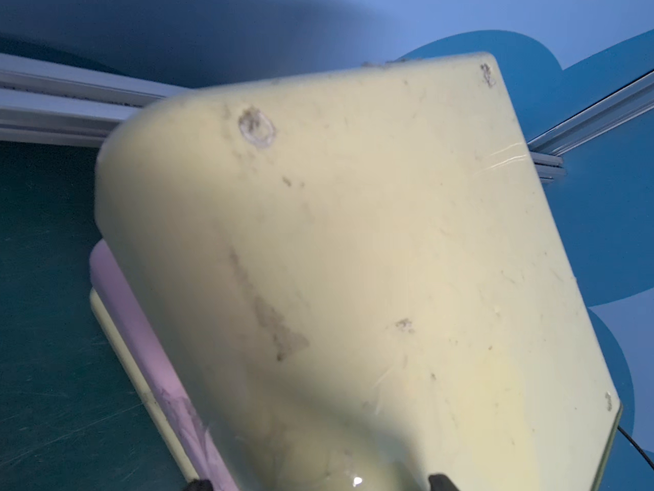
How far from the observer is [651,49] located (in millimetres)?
425

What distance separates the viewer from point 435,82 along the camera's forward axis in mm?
143

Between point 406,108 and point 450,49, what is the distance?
0.826 feet

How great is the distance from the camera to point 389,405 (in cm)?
9.1

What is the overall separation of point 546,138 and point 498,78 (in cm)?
48.7

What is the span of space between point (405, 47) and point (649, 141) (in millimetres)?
447

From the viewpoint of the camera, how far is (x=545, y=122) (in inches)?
21.15

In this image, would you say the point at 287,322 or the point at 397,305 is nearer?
the point at 287,322

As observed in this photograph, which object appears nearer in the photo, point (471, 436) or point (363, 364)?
point (363, 364)

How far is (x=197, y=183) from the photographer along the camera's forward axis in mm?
78

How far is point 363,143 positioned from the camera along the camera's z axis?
0.11 metres

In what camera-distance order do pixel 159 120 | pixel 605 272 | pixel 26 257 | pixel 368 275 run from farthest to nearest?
pixel 605 272
pixel 26 257
pixel 368 275
pixel 159 120

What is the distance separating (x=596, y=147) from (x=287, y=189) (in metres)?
0.66

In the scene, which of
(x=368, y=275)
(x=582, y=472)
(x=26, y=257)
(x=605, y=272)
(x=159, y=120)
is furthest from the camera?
(x=605, y=272)

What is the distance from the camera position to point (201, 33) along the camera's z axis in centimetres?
25.1

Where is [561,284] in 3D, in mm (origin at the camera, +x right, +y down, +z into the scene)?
(125, 20, 183)

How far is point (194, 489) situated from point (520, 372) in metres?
0.13

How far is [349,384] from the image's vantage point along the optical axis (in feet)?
0.28

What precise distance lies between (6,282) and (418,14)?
1.151 feet

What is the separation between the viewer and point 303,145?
0.317 ft

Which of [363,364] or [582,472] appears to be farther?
[582,472]

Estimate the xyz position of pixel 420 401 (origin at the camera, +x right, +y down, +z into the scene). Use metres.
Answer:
(0.028, 0.043, 0.099)

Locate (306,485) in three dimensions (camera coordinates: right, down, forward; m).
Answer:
(-0.005, 0.054, 0.078)
